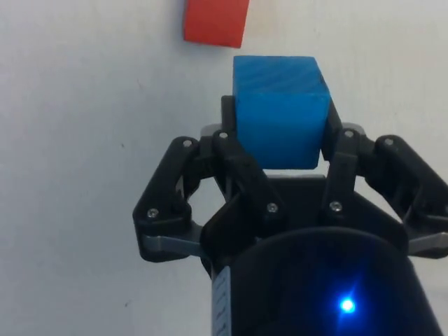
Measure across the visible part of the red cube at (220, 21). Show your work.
Real size ≈ 4.9 cm
Opposite edges: (184, 17), (244, 24)
Size in the image = √((244 − 184)² + (24 − 17)²) = 60 px
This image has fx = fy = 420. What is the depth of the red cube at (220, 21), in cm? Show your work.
Distance from the camera = focal length × real size / size in the image = 420 × 4.9 / 60 = 34.3 cm
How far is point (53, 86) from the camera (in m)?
0.419
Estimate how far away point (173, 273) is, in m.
0.568
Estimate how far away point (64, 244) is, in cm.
52.5
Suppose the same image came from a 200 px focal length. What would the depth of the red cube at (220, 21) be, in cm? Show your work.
Distance from the camera = focal length × real size / size in the image = 200 × 4.9 / 60 = 16.3 cm
